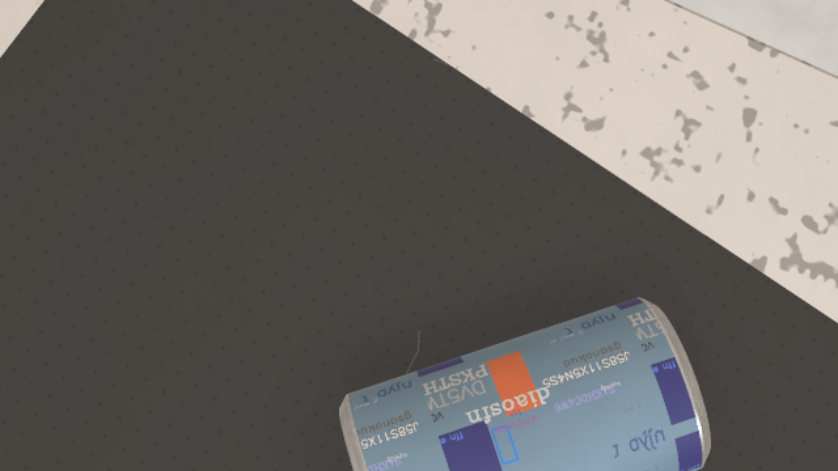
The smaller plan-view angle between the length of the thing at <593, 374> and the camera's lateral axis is 18°.
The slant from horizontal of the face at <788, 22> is 0°.
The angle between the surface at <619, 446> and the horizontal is 27°.
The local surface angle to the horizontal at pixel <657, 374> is 9°.
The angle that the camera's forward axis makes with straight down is 9°.
